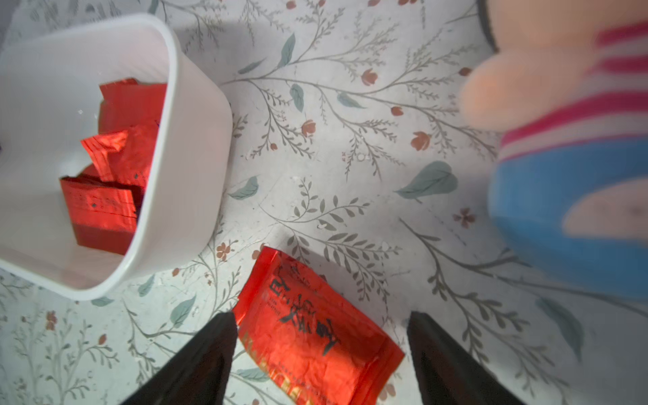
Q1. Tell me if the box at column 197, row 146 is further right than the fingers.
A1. no

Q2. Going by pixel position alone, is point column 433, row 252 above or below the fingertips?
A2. above

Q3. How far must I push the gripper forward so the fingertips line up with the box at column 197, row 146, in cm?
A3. 8.2

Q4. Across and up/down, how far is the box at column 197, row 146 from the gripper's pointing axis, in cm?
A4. 8.2 left, 5.0 up

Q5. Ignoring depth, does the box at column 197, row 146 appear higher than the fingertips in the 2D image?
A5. yes

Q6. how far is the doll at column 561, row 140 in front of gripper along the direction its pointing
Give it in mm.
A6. 11

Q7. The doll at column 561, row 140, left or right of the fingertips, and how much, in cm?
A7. 7.7 right

